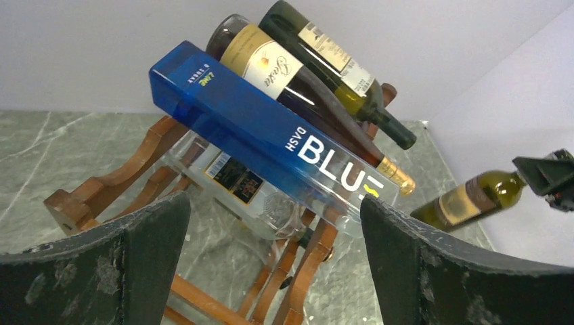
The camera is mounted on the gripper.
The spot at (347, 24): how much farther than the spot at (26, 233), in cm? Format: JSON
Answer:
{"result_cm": 13.5}
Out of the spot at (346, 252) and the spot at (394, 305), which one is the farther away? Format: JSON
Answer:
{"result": "spot at (346, 252)"}
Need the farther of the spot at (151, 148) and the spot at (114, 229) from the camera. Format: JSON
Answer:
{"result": "spot at (151, 148)"}
